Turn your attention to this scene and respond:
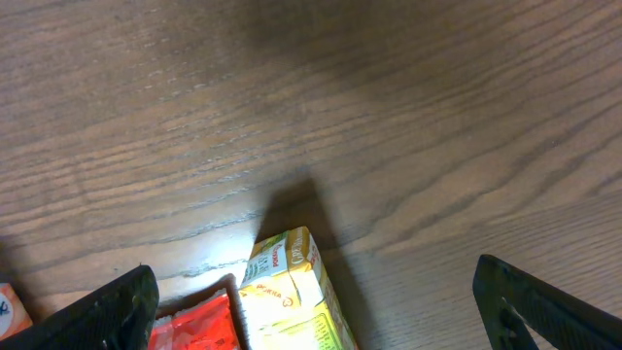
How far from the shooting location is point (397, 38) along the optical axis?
188 millimetres

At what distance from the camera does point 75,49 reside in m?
0.18

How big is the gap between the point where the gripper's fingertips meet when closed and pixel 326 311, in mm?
67

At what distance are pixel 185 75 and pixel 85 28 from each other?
0.06 m

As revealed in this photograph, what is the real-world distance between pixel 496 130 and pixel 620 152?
0.09 meters

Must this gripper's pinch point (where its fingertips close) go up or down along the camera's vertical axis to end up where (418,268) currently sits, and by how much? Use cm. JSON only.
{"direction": "down", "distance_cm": 2.9}

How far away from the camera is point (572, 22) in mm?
191

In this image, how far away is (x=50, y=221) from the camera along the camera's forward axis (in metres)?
0.20

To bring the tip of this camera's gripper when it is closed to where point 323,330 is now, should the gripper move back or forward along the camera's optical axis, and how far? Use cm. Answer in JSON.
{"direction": "forward", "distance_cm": 5.8}

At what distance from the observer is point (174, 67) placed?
0.608 ft

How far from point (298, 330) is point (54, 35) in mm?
212

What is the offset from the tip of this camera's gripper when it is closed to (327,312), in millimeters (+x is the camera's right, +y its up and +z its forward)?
(9, -33, 58)

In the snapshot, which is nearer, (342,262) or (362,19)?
(362,19)

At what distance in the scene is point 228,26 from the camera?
7.21 inches

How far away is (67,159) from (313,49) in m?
0.16

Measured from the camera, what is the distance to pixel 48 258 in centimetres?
20.0

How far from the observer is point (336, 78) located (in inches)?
7.48

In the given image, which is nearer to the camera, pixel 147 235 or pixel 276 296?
pixel 276 296

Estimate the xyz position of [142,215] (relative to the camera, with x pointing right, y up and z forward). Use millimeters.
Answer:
(-104, -26, 198)

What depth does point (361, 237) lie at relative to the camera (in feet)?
0.68

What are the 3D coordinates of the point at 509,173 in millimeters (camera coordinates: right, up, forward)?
(131, 0, 203)

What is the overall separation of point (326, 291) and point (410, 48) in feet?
0.49

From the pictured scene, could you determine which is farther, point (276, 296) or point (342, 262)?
point (342, 262)

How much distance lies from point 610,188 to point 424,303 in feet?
0.48

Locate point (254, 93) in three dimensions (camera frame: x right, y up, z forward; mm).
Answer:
(-32, 48, 189)
